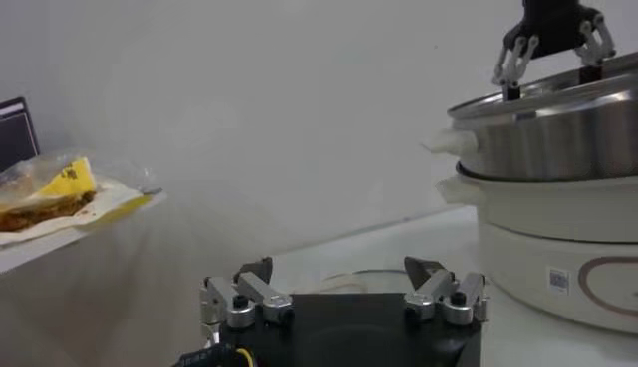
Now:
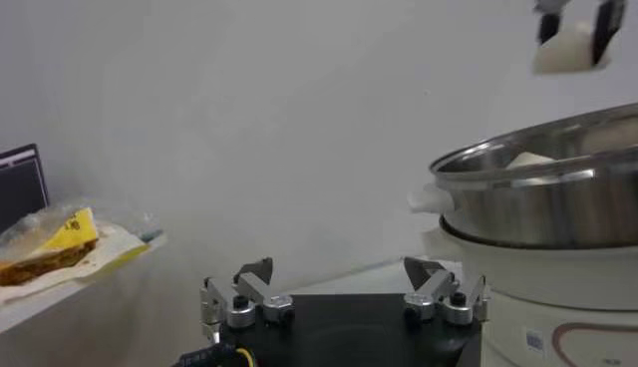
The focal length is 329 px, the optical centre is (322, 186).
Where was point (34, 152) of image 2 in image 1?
[23, 105]
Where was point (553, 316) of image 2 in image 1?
[580, 253]
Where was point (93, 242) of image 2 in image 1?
[90, 195]
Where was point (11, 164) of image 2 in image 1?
[2, 117]
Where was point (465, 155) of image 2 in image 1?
[482, 102]
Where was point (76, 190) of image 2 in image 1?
[69, 148]
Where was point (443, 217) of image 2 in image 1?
[460, 164]
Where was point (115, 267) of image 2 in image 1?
[115, 218]
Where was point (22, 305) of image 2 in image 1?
[20, 250]
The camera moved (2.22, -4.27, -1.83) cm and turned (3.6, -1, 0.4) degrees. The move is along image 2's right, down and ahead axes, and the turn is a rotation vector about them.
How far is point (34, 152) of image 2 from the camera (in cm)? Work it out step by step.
In image 1: (23, 105)
Lens distortion: small
Without the rotation = (23, 105) rotated by (-3.6, 1, -0.4) degrees = (37, 130)
Shift in y = 130 - 152 = -22 px
Pixels from centre = 130 - 186 = -56 px
Depth = (focal length * move down - pixels from centre * move ahead) / shift = (329 * (-4.27) - (-56) * (-1.83)) / (-22) = (-1404.83 - 102.48) / (-22) = -1507.31 / (-22) = 68.5 cm
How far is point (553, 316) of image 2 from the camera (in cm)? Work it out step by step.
In image 1: (580, 253)
Lens distortion: small
Without the rotation = (580, 253) rotated by (-3.6, 1, -0.4) degrees = (594, 274)
Shift in y = 274 - 316 = -42 px
Pixels from centre = 274 - 186 = 88 px
Depth = (focal length * move down - pixels from centre * move ahead) / shift = (329 * (-4.27) - 88 * (-1.83)) / (-42) = (-1404.83 - (-161.04)) / (-42) = -1243.79 / (-42) = 29.6 cm
